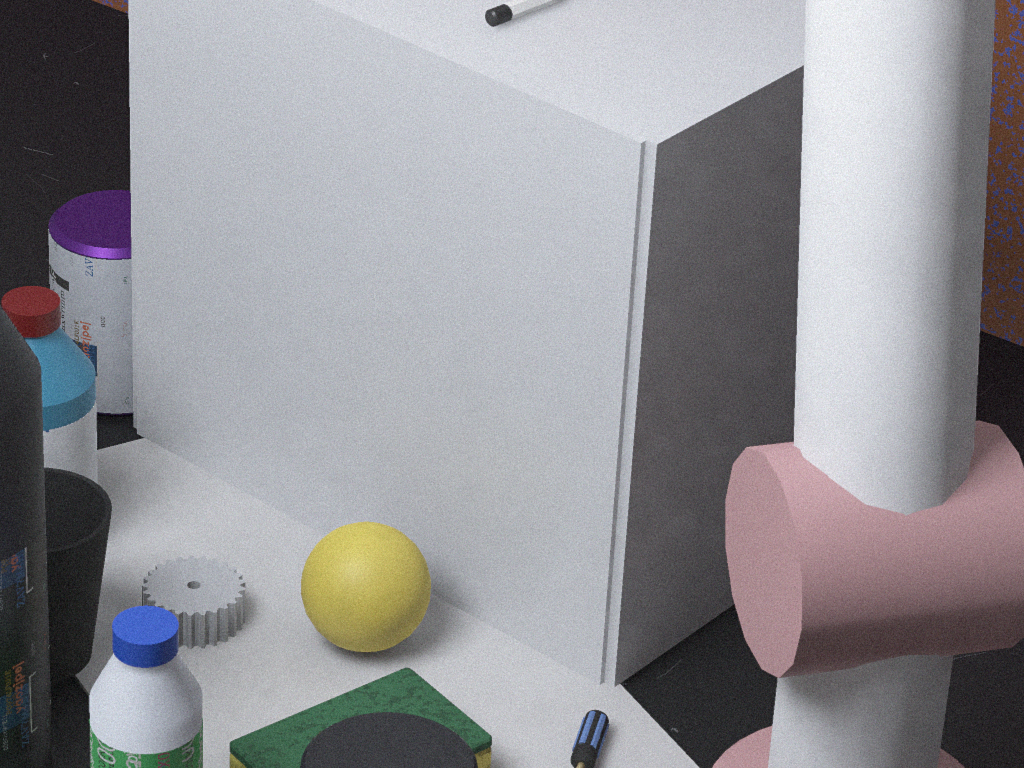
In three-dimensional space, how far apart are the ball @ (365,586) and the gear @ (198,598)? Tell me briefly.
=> Close to 0.10 m.
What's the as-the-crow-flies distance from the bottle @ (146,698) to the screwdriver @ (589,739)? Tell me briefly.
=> About 0.25 m.
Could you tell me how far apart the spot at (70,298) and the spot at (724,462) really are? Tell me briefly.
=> Approximately 0.40 m.
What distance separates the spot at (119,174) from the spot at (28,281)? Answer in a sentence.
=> That's roughly 0.14 m.
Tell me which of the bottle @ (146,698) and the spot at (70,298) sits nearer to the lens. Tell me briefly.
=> The bottle @ (146,698), by the look of it.
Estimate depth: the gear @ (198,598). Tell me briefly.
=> 1.81 m from the camera.
